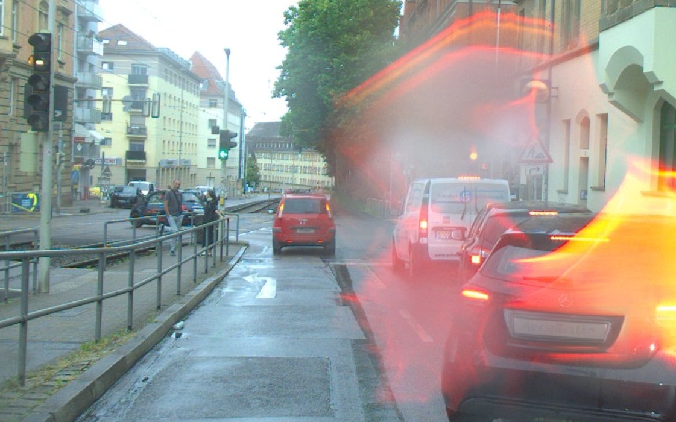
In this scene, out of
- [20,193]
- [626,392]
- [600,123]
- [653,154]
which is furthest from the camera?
[20,193]

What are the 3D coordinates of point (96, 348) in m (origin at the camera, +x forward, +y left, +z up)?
(8.71, 2.13, -1.16)

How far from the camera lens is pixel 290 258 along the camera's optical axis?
2387cm

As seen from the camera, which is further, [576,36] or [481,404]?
[576,36]

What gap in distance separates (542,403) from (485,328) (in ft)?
1.76

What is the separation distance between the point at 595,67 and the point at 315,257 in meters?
8.41

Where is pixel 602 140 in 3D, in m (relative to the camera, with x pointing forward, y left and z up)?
(24.00, -6.58, 1.67)

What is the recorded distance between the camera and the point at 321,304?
14.0 m

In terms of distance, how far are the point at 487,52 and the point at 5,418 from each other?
165 ft

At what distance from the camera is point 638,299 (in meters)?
5.42

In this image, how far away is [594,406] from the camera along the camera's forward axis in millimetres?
5478

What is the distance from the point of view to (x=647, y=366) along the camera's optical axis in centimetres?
539

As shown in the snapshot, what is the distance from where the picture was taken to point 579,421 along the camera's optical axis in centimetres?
550

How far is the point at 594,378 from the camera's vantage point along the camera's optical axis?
5.48 metres

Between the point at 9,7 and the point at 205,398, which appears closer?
the point at 205,398

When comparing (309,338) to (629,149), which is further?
(629,149)

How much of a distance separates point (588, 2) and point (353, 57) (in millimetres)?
54437

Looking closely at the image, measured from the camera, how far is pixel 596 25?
24327mm

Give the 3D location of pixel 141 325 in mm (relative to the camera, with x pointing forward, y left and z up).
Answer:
(10665, 2138, -1185)

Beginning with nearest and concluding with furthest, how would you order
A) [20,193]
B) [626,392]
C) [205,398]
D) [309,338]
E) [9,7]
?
[626,392] < [205,398] < [309,338] < [9,7] < [20,193]

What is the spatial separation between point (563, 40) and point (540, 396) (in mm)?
23524

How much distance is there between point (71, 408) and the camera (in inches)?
250

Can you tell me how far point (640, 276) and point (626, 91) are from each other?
51.6 feet
